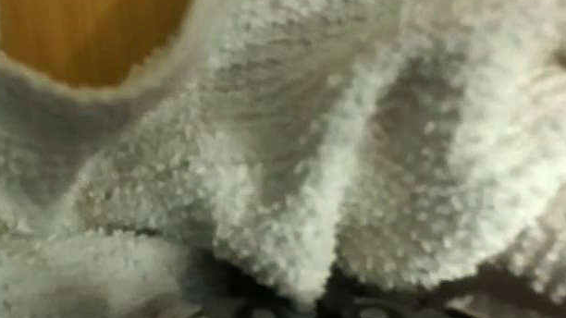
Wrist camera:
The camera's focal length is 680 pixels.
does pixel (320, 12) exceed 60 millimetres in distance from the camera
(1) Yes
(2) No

(1)

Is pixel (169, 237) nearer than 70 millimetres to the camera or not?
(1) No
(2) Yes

(1)

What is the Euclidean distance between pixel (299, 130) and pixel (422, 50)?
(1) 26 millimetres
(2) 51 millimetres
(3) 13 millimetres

(1)

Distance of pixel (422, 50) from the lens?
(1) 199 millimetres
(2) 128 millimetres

(2)

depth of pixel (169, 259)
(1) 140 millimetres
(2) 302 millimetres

(1)

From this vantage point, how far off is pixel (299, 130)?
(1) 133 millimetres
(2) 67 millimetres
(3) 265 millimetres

(1)

